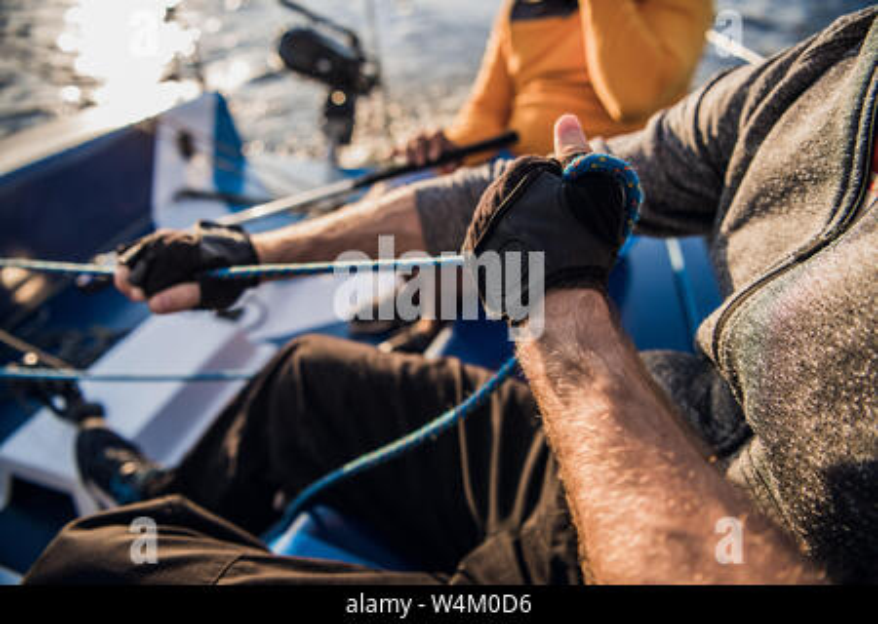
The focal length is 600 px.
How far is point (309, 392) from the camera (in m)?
0.56
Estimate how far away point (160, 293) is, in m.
0.50
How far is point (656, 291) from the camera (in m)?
0.72
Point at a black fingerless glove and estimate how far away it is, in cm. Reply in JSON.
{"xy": [551, 227], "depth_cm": 35.8}
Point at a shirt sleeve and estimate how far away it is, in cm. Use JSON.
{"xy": [687, 155], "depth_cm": 49.1}
